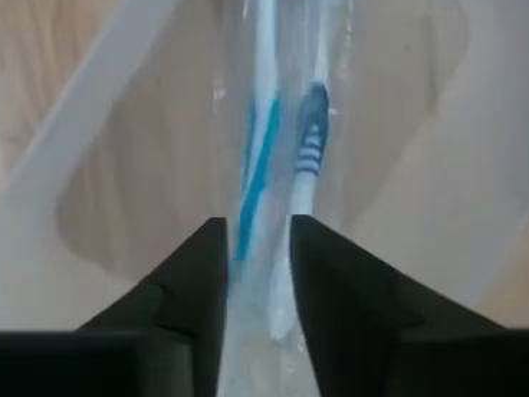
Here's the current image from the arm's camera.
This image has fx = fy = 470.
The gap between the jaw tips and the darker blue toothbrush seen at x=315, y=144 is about 7.6 centimeters.
